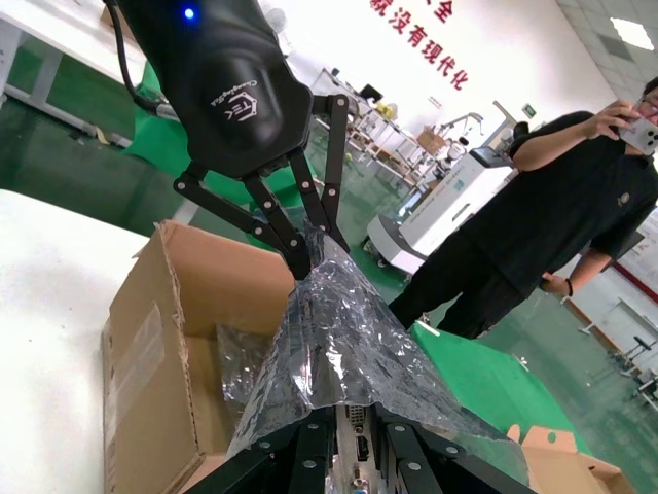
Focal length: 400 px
Checking: how far is the person at (x=534, y=205) from my camera right now? [meters]

I'd estimate 1.49 m.

What's the depth to the point at (x=32, y=430)? [meters]

0.34 m or so.

I need the depth offset of the point at (x=445, y=209) relative to the point at (x=34, y=392), please. [meters]

The point at (x=445, y=209) is farther by 2.64 m.

